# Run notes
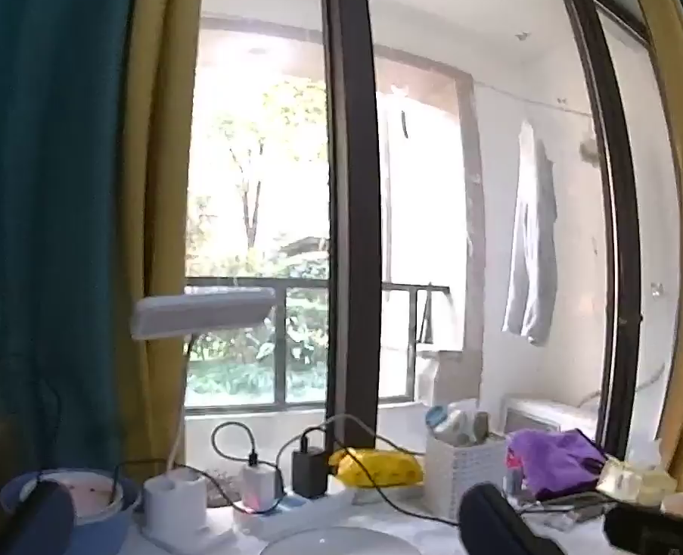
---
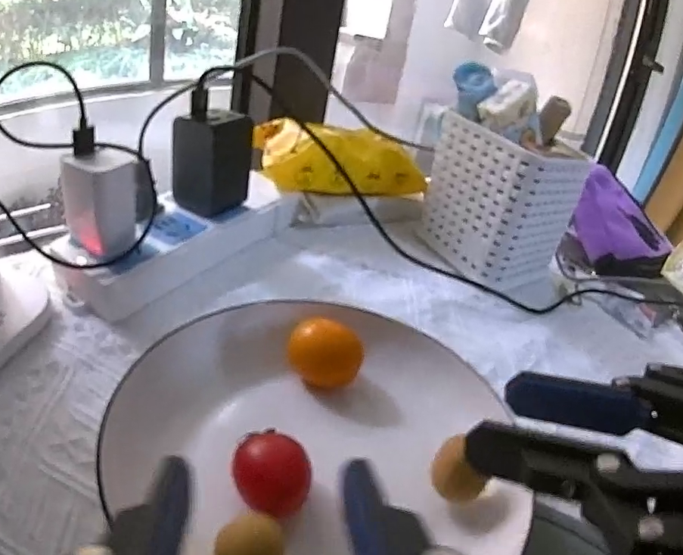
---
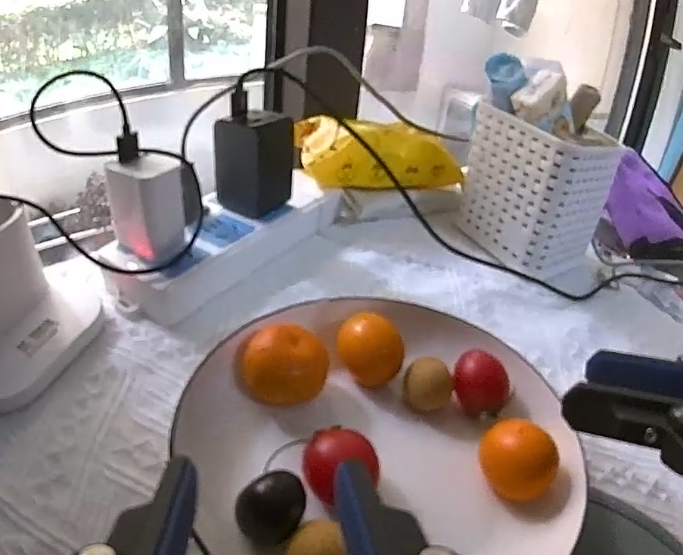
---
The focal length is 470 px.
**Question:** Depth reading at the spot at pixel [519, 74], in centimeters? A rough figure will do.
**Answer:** 30 centimeters

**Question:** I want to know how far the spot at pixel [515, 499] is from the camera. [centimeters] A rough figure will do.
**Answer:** 17 centimeters

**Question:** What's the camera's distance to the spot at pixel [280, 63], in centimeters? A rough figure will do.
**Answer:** 29 centimeters

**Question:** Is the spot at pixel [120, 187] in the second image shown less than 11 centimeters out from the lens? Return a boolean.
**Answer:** False

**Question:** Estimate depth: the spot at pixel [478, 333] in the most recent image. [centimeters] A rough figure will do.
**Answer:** 24 centimeters

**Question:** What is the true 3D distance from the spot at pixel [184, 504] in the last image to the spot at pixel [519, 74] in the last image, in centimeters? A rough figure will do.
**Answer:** 33 centimeters

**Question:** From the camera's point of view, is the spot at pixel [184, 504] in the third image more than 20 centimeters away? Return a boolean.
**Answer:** False

